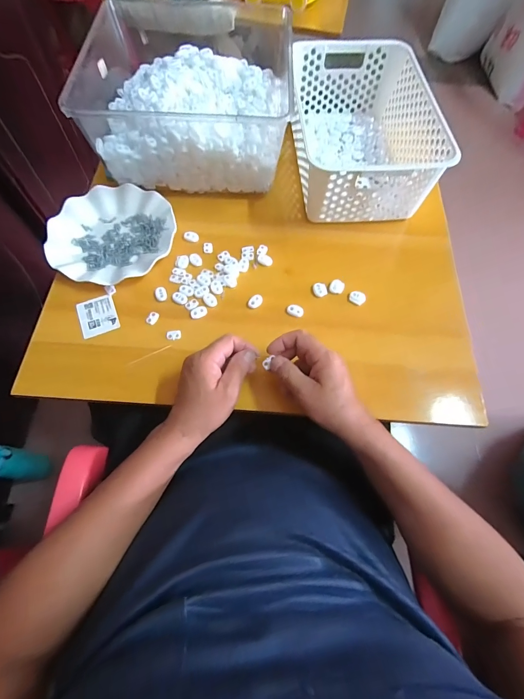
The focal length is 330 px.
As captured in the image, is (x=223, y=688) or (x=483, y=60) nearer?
(x=223, y=688)

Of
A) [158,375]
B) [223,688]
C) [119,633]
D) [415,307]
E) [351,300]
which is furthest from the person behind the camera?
[415,307]

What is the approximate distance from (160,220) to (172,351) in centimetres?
21.4

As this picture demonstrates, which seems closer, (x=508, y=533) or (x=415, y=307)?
(x=415, y=307)

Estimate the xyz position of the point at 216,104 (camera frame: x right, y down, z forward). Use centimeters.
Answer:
(-6.9, -36.6, 49.4)

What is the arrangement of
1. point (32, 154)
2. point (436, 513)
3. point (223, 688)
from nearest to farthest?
1. point (223, 688)
2. point (436, 513)
3. point (32, 154)

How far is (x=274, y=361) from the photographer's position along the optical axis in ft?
1.281

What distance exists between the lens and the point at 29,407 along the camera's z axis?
0.897 meters

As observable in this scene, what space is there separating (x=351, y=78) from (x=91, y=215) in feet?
1.688

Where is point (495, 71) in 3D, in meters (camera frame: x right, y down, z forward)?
(1.051, -1.250, 1.492)

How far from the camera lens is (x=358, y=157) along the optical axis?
59.5cm

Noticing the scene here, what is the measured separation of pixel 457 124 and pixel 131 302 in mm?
2202

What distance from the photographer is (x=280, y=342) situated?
38.9 cm

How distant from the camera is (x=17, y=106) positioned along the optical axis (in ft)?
2.295

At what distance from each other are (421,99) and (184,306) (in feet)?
1.601

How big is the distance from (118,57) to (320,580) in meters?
0.784

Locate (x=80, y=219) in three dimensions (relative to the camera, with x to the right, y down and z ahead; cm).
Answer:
(-28.6, -20.4, 52.2)

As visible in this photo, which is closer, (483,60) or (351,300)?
(351,300)

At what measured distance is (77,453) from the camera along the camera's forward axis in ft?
1.313

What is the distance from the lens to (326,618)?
0.220m

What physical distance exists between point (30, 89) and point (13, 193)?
0.226 metres

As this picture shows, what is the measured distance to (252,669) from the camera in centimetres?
18.5

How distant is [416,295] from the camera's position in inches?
20.79
